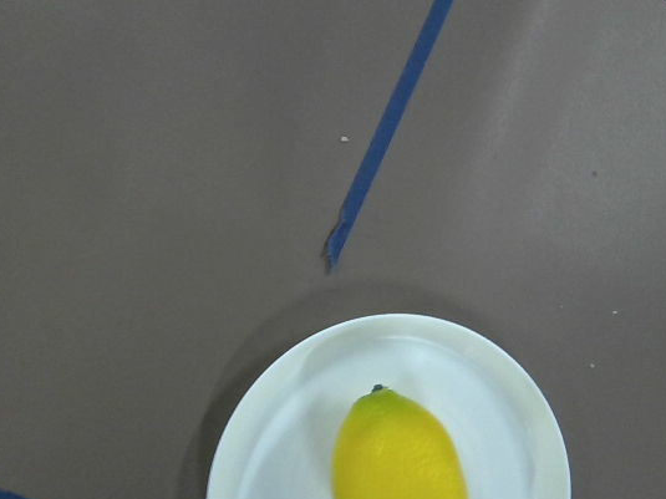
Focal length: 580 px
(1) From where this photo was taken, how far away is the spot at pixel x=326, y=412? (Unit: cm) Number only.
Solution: 29.8
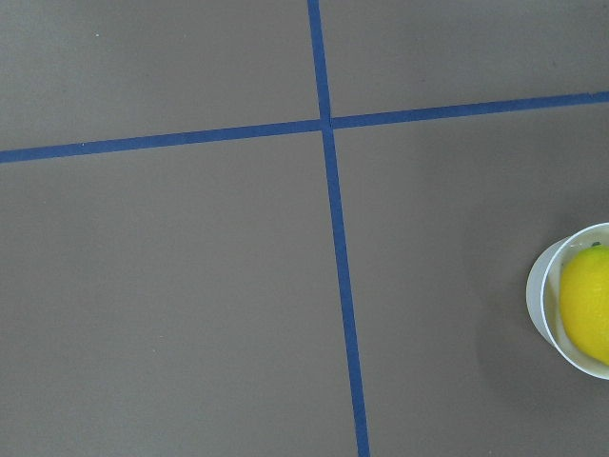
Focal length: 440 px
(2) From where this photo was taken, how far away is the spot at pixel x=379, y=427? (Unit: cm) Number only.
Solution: 37.0
